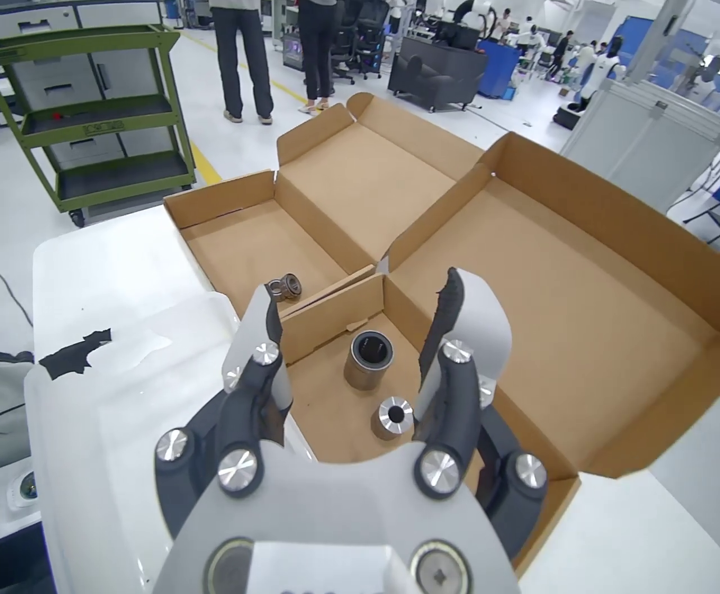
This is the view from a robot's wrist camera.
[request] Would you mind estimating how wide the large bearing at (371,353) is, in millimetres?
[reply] Roughly 46 mm.
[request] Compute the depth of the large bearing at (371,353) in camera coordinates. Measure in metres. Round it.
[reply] About 0.33 m.
